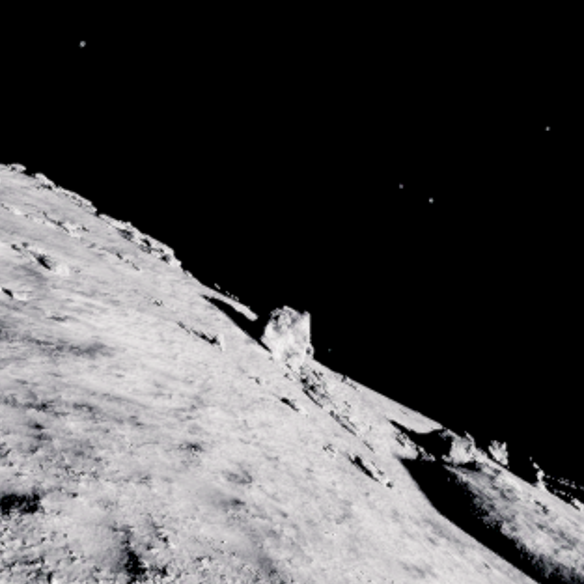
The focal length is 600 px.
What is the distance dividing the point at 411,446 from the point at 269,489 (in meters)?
29.0

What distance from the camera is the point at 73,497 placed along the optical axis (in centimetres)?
511

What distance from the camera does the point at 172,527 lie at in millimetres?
5790

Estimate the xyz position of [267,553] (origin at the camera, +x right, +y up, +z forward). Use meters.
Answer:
(-0.30, -3.03, 6.75)

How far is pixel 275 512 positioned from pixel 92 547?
479 centimetres

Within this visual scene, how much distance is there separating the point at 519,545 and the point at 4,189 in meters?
31.4

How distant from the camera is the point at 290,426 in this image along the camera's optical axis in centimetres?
2047

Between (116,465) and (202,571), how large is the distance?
6.74ft

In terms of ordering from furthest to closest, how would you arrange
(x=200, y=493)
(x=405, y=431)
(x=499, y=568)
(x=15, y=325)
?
1. (x=405, y=431)
2. (x=499, y=568)
3. (x=15, y=325)
4. (x=200, y=493)

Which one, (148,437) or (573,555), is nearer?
(148,437)

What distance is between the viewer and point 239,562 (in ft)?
19.5

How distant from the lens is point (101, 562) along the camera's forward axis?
4258 mm

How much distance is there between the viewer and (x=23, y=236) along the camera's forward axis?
23104mm

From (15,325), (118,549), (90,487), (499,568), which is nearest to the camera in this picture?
(118,549)

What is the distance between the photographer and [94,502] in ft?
17.2

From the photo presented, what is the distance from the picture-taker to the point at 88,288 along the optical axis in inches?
817

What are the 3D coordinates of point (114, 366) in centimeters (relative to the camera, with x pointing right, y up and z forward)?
(-416, -177, 1339)

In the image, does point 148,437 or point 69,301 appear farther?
point 69,301

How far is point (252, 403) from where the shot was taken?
65.0ft

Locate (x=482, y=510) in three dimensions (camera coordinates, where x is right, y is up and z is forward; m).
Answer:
(7.75, -9.20, 25.66)

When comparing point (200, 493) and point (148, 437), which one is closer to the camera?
point (200, 493)

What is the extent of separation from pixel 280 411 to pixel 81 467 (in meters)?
16.1

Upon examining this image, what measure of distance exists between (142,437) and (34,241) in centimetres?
1728
